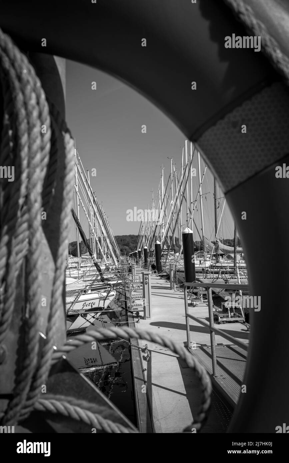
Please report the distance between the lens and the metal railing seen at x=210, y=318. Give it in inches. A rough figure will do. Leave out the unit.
151
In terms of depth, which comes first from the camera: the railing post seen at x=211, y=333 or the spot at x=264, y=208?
spot at x=264, y=208
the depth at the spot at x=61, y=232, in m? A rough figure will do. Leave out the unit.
1.64
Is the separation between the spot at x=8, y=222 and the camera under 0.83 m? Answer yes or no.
No
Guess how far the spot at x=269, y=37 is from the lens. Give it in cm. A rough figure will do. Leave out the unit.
153
